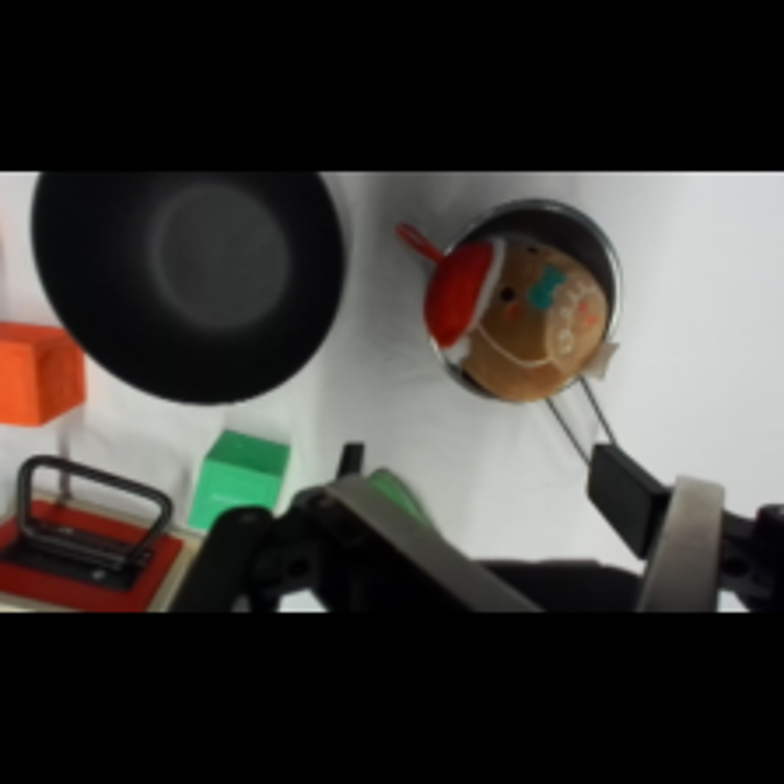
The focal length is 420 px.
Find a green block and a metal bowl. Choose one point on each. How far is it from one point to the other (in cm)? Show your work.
Green block: pixel (239, 470), depth ≈ 29.6 cm
Metal bowl: pixel (561, 225), depth ≈ 27.4 cm
Difference in the image plane ≈ 27.1 cm
Depth difference = 29.6 - 27.4 = 2.2 cm
Straight-line distance = √(difference in the image plane² + depth difference²) = √(27.1² + 2.2²) = 27.2 cm
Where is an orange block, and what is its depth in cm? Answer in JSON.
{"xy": [43, 372], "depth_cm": 27.3}
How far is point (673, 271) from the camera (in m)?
0.326
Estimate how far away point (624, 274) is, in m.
0.324
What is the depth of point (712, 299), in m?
0.334
